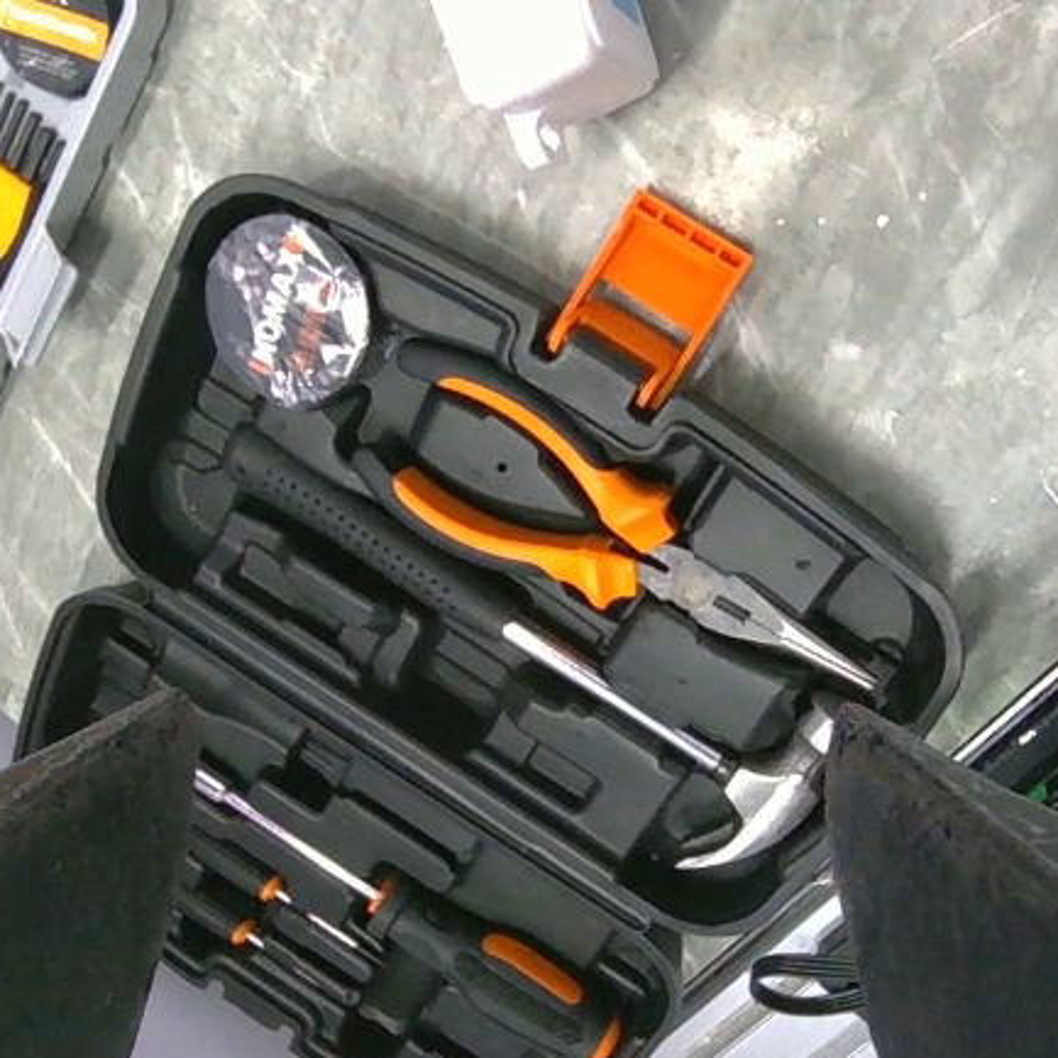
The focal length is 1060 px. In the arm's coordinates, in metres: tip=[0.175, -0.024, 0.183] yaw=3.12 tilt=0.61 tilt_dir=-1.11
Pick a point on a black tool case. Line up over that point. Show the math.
Black tool case: at (394, 734)
Spot straight below the gripper: (713, 464)
Gap right in the image ~ -0.095 m
Gap up in the image ~ -0.094 m
Image right, in the arm's axes = (cos(yaw), sin(yaw)) = (cos(3.12), sin(3.12)) = (-1.000, 0.022)
Image up, in the arm's axes = (-sin(yaw), cos(yaw)) = (-0.022, -1.000)
Move = gap right * image right + gap up * image up = -0.095 * (-1.000, 0.022) + (-0.094) * (-0.022, -1.000) = (0.097, 0.092) m
New position = tip + move = (0.175, -0.024) + (0.097, 0.092) = (0.272, 0.068) m
Distance to move = sqrt(0.097**2 + 0.092**2) = 0.134 m
Lined up before the move (within 0.02 m)? 0.134 >= 0.02, so no
